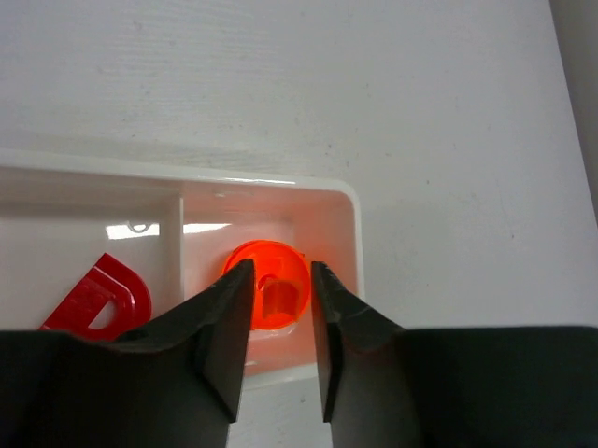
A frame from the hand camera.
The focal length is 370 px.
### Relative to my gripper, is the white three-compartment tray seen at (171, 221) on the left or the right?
Left.

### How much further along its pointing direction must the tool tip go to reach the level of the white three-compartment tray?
42 mm.

